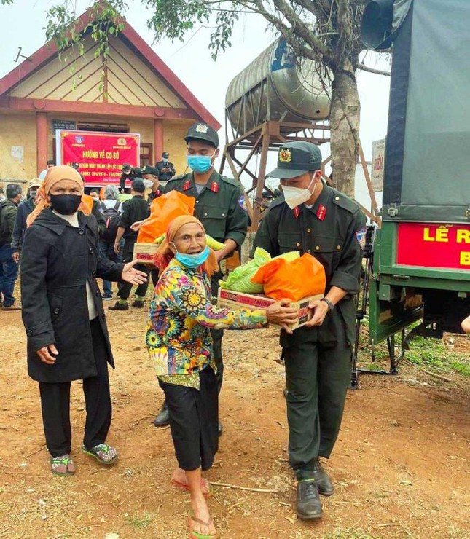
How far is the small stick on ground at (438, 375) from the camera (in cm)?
527.3
